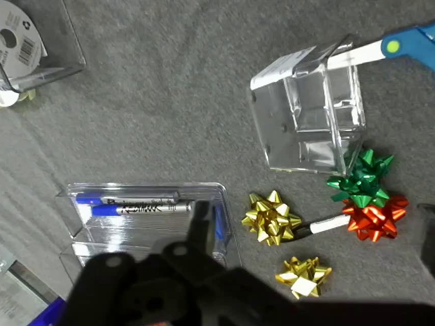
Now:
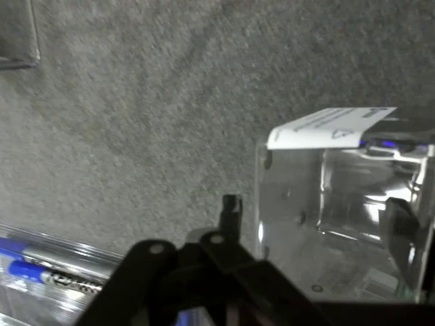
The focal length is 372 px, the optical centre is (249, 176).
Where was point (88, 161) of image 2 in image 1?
[133, 125]
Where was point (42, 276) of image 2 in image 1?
[117, 210]
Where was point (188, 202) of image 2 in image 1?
[205, 135]
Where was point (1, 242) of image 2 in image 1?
[82, 196]
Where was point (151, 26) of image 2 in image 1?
[158, 26]
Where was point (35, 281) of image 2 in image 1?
[113, 214]
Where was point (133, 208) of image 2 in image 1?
[169, 149]
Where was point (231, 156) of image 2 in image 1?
[226, 99]
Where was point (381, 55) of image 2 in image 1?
[299, 18]
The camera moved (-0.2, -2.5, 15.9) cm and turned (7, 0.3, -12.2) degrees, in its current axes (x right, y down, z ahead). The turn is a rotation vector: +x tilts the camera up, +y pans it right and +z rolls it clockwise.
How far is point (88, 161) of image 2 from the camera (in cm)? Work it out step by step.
Same point in image 1: (133, 125)
Lens distortion: small
With the camera's turn undone = (133, 125) rotated by (-7, -0.3, 12.2) degrees = (141, 147)
Parallax in x = 141 − 88 = 53 px
Pixels from centre = 141 − 249 = -108 px
Depth = (focal length × move right − pixels from centre × move ahead) / parallax = (372 × (-0.2) − (-108) × 15.9) / 53 = (-74.4 − (-1717.2)) / 53 = 1642.8 / 53 = 31.0 cm
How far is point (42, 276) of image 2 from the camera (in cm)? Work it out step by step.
Same point in image 1: (117, 210)
Lens distortion: small
With the camera's turn undone = (117, 210) rotated by (-7, -0.3, 12.2) degrees = (104, 227)
Parallax in x = 104 − 42 = 62 px
Pixels from centre = 104 − 249 = -145 px
Depth = (focal length × move right − pixels from centre × move ahead) / parallax = (372 × (-0.2) − (-145) × 15.9) / 62 = (-74.4 − (-2305.5)) / 62 = 2231.1 / 62 = 36.0 cm
